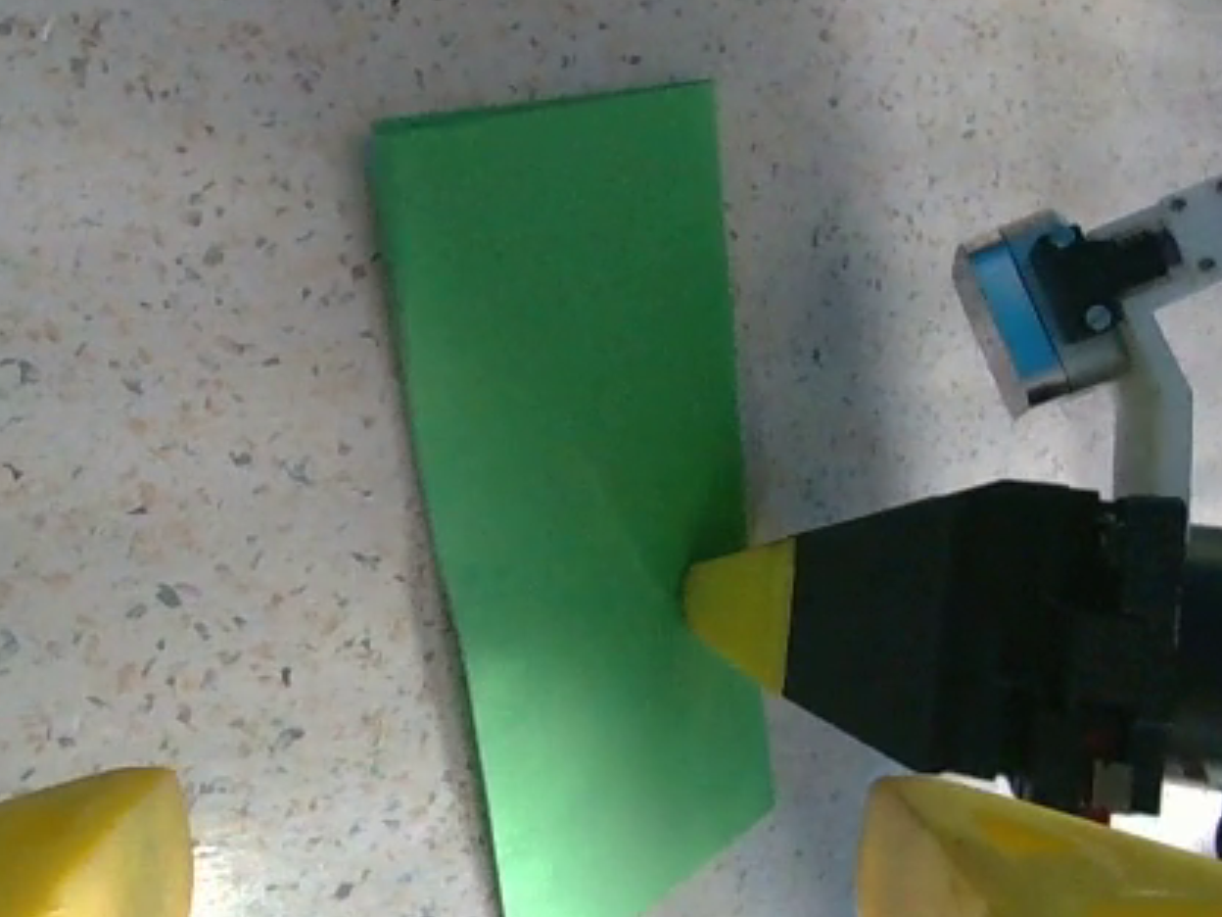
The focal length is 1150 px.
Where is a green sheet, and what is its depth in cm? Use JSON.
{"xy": [553, 239], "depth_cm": 24.3}
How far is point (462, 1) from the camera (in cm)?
22.2
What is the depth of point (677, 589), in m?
0.28
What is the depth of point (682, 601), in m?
0.28
